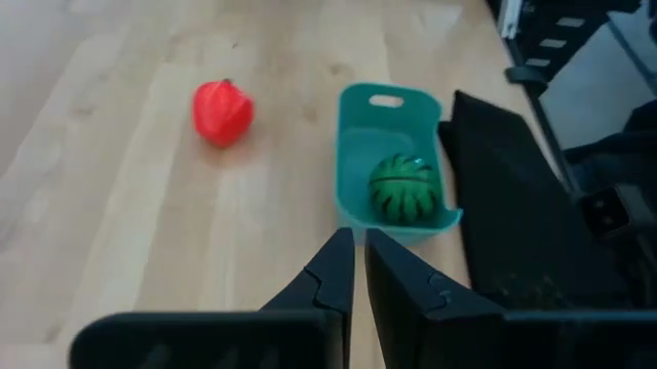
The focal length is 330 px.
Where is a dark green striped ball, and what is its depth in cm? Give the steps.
Pixel: (404, 179)
Opposite edges: (370, 194), (439, 182)
Size in the image = sqrt((439 - 370)^2 + (194 - 182)^2) = 70 px
True size: about 6.1 cm
Depth = focal length * true size / size in the image = 330 * 6.1 / 70 = 28.8 cm
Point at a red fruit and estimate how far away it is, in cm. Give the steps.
Pixel: (222, 107)
Opposite edges: (197, 91), (244, 133)
Size in the image = sqrt((244 - 197)^2 + (133 - 91)^2) = 63 px
True size: about 5.8 cm
Depth = focal length * true size / size in the image = 330 * 5.8 / 63 = 30.4 cm
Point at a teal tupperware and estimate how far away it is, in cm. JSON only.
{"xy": [382, 129], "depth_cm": 37.1}
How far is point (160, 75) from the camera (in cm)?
38.4
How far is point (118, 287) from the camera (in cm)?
26.2
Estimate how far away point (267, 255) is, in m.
0.289
